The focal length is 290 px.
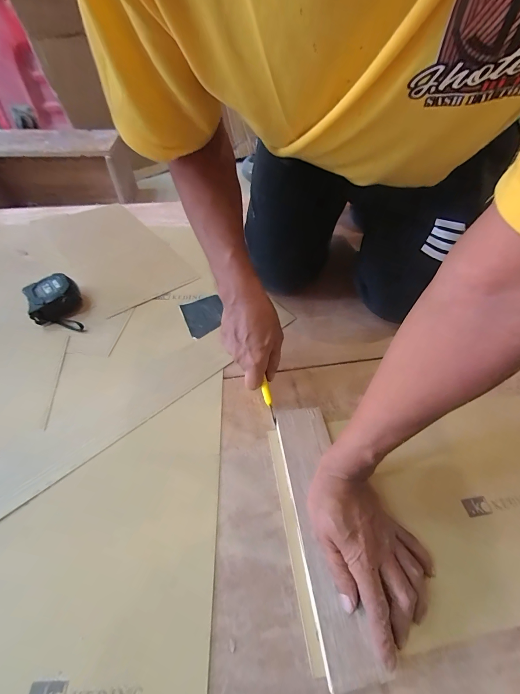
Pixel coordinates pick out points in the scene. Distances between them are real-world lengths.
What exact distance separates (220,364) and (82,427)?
0.683ft

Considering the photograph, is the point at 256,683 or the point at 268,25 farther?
the point at 256,683

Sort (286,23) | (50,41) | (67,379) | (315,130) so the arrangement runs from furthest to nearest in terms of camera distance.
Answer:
(50,41) > (67,379) > (315,130) > (286,23)

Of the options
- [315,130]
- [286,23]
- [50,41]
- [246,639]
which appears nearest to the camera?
[286,23]

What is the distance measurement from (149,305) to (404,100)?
1.608 feet

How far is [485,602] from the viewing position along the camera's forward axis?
0.29 metres

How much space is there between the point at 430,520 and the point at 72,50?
188.6 cm

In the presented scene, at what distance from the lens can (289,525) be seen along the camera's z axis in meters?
0.33

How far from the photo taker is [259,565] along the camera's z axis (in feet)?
1.01

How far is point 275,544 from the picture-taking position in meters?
0.32

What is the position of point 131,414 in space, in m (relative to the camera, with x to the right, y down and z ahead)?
(-0.181, 0.095, 0.415)

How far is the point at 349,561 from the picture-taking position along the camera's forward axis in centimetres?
27.5

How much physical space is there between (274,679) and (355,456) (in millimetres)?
204

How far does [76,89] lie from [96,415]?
1.54 meters

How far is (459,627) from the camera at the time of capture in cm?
28.1

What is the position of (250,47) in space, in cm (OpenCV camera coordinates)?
(-0.6, -19.1, 18.7)

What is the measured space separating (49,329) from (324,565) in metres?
0.55

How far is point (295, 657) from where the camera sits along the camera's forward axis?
266 mm

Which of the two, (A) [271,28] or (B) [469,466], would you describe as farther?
(B) [469,466]

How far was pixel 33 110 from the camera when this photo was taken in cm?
137.2

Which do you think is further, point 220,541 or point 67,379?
point 67,379

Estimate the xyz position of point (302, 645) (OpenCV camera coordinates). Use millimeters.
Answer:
(39, 276, 271)

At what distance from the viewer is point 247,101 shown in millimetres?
230
